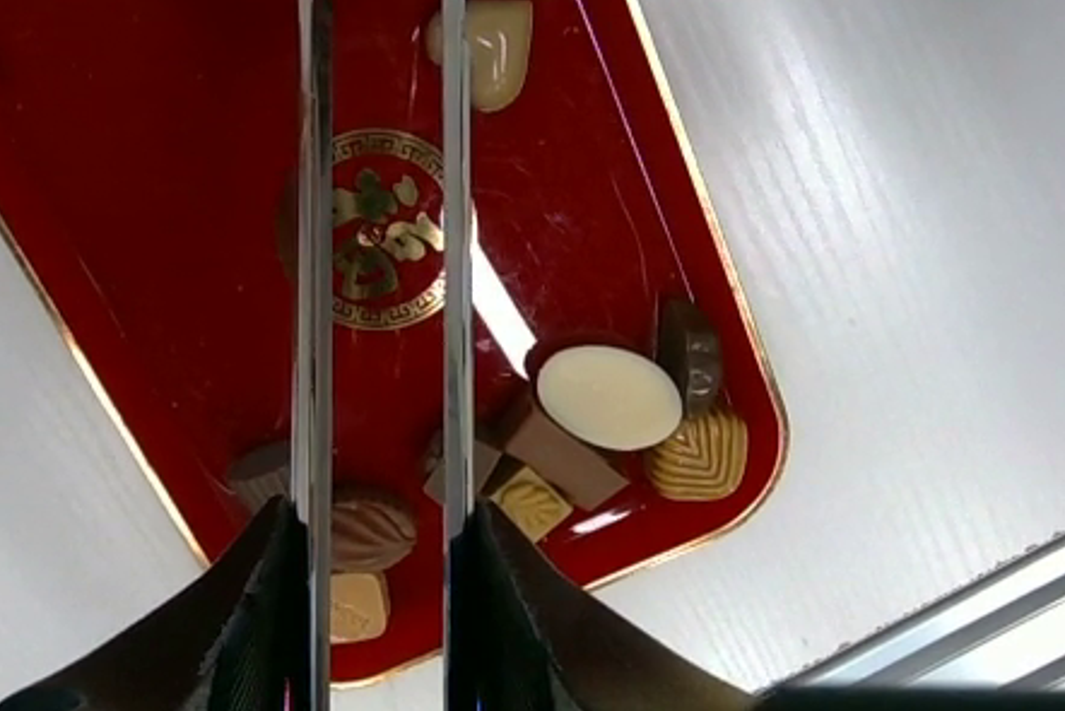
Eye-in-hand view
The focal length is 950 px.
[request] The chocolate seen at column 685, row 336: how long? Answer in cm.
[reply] 3.0 centimeters
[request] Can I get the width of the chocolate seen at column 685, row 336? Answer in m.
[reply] 0.016 meters
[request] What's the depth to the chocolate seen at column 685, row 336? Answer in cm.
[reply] 25.5 centimeters
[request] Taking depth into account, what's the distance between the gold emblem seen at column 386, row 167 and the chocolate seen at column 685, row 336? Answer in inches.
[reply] 3.6 inches
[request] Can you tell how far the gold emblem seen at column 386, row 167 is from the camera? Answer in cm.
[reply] 25.4 centimeters
